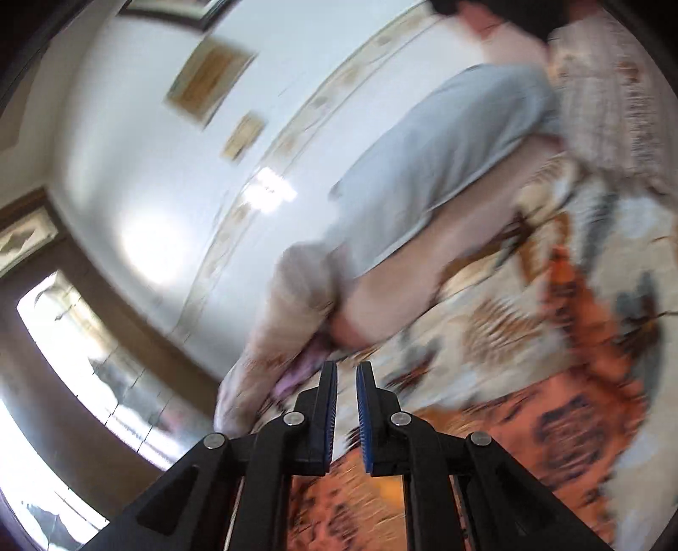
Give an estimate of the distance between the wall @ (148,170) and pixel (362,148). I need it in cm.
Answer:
Around 91.2 cm.
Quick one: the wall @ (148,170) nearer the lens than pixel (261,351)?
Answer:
No.
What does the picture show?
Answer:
A tilted view past a black two-jawed gripper shows patterned fabric, a light blue-grey bundle and part of a person at the top, with a pale wall behind.
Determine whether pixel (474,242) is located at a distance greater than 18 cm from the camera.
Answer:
Yes.
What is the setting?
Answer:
Indoors, in a room with patterned fabric
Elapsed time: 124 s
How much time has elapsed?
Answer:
124 s
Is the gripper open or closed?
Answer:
Slightly open, nearly closed
